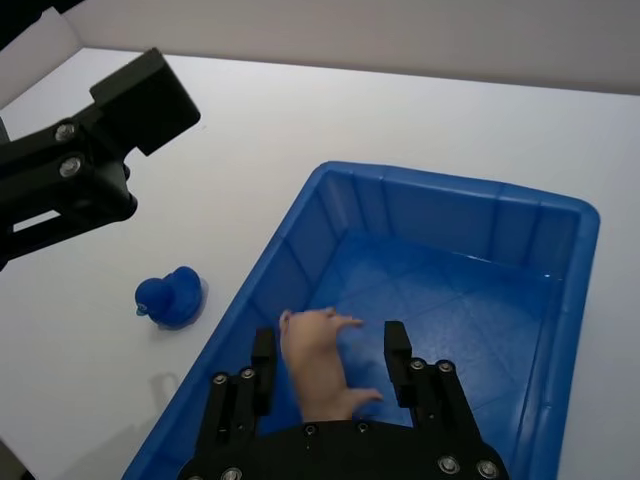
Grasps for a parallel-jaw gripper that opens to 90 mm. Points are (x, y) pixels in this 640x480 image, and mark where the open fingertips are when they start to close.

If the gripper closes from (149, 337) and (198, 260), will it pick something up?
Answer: Yes

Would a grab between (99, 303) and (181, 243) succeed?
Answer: No

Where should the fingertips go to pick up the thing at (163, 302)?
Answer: [[149, 335], [201, 264]]

